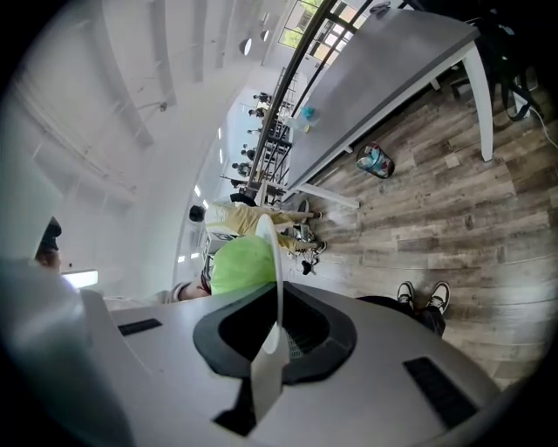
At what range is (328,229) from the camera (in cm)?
148.9

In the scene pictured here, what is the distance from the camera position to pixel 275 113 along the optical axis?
1.19 meters

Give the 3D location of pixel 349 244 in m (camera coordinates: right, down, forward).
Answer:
(0.665, 0.235, 1.160)

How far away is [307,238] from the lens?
5.858 ft

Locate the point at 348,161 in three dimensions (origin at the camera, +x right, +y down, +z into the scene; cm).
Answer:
(77.4, -65.2, 131.4)

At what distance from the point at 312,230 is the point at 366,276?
959 mm

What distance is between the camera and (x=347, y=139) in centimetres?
44.7

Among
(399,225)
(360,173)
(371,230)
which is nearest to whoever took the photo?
(399,225)

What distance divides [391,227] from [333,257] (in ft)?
2.21

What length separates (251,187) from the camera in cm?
286.4

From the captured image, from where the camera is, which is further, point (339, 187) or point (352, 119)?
point (339, 187)

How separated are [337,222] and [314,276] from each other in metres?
0.73

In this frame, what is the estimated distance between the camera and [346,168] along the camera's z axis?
52.63 inches

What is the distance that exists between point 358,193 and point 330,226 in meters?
0.49

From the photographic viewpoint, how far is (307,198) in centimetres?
207.4

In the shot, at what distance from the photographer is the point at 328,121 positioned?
0.57m
